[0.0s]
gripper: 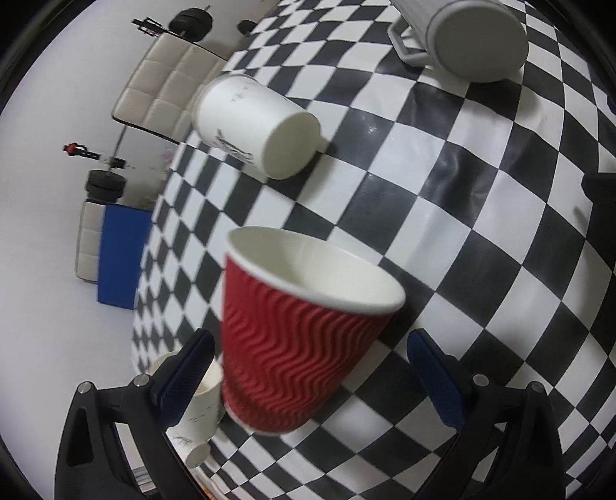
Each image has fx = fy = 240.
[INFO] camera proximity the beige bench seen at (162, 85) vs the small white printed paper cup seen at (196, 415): the small white printed paper cup
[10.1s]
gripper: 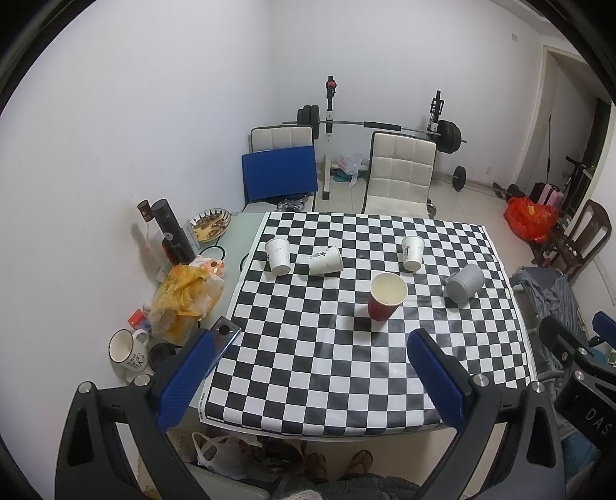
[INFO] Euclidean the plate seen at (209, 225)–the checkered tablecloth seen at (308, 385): 66.2 cm
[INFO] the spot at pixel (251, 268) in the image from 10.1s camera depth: 71.0 cm
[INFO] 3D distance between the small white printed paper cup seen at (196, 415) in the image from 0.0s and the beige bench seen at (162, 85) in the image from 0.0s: 105.6 cm
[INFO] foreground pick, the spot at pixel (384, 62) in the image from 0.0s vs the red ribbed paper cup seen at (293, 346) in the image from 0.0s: the red ribbed paper cup seen at (293, 346) in the image from 0.0s
